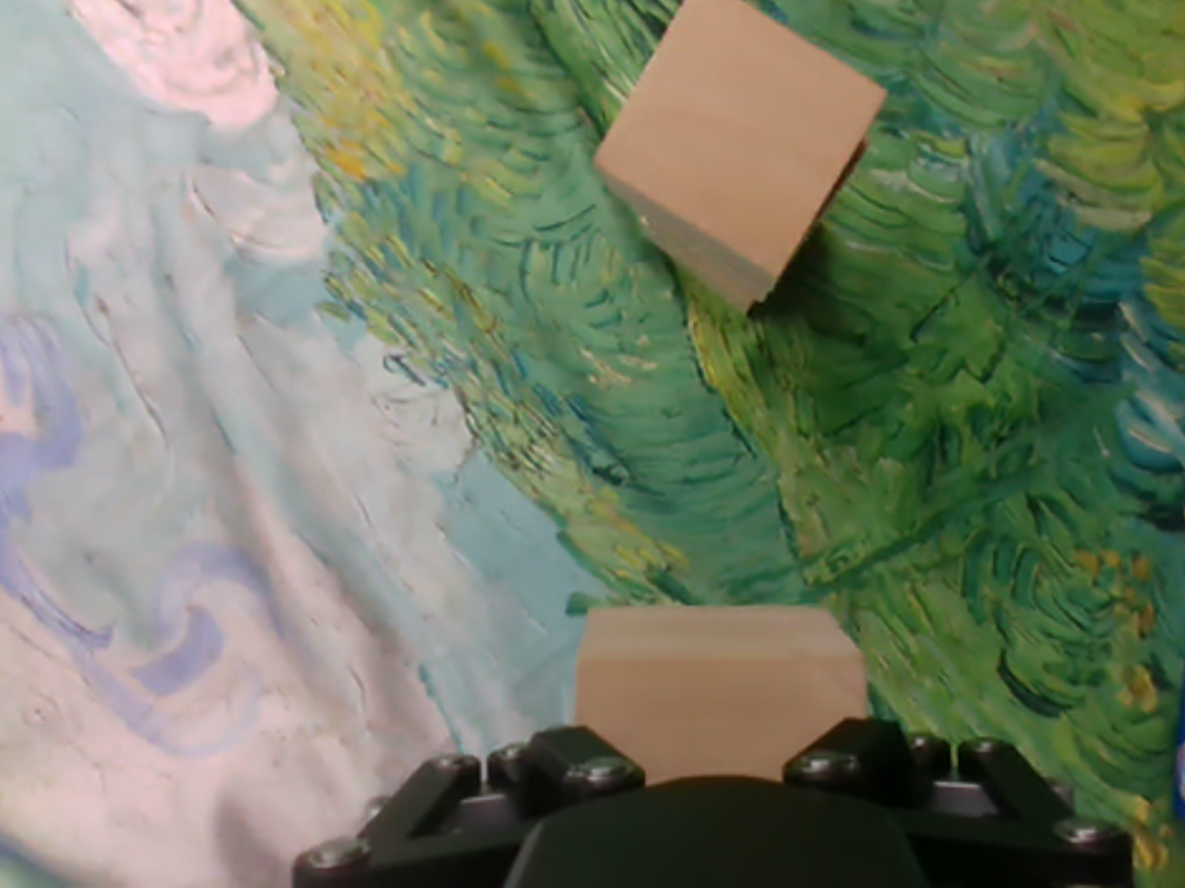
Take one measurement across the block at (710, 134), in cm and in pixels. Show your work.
Real size ≈ 6.0 cm
Edge pixels: (635, 87), (822, 206)
Apparent size = √((822 - 635)² + (206 - 87)²) = 222 px
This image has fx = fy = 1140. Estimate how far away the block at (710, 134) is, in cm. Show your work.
Distance = focal length × real size / apparent size = 1140 × 6.0 / 222 = 30.8 cm
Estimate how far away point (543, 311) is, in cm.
54.4
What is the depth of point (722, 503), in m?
0.55
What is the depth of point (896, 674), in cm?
54.8
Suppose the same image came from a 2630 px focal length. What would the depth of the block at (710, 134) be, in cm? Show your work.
Distance = focal length × real size / apparent size = 2630 × 6.0 / 222 = 71.1 cm
